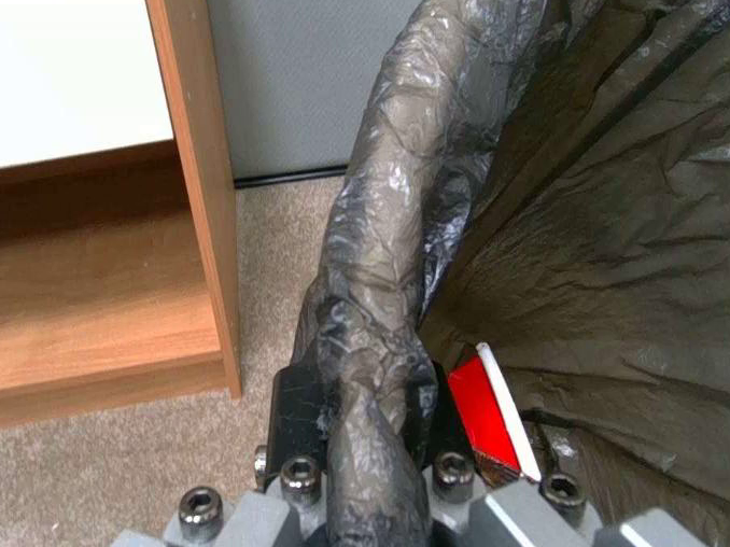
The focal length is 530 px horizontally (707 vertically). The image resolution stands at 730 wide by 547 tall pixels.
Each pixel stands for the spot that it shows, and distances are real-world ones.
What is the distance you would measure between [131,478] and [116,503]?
0.081 ft

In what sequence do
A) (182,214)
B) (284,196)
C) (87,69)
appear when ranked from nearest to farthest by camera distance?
1. (87,69)
2. (182,214)
3. (284,196)

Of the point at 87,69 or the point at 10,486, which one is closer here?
the point at 87,69

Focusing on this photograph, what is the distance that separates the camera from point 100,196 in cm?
69.9

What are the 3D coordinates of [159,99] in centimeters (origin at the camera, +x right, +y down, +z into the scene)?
(-16.1, -10.2, 39.9)

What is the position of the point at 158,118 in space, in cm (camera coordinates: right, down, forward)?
(-16.5, -9.2, 40.6)

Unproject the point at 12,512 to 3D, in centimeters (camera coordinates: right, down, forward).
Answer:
(-37.8, 19.1, 51.2)

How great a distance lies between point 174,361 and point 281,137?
13.27 inches

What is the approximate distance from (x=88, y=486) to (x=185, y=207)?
29.4 cm

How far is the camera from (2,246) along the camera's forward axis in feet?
2.108

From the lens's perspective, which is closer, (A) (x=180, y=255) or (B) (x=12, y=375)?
(B) (x=12, y=375)

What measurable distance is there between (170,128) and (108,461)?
0.309 meters

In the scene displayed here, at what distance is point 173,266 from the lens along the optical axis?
62.8 cm

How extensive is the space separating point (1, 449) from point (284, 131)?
489mm

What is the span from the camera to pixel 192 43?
0.477 meters

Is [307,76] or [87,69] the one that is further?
[307,76]

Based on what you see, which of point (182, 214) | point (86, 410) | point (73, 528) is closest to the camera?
point (73, 528)

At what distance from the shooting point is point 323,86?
2.487 feet

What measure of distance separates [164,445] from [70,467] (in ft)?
0.343

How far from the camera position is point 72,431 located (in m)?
0.570

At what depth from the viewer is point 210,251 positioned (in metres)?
0.486

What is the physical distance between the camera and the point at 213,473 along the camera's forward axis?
54.9cm

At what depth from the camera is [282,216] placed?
784 millimetres
